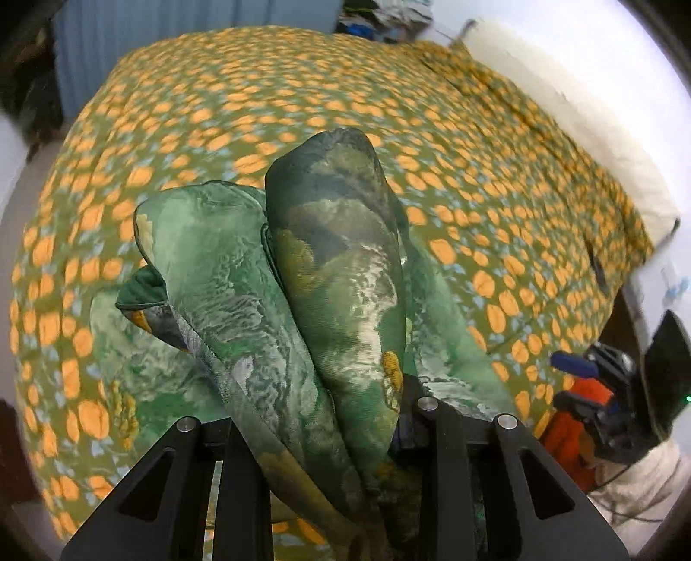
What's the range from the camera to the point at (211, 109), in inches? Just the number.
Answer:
17
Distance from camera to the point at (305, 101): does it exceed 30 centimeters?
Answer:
Yep.
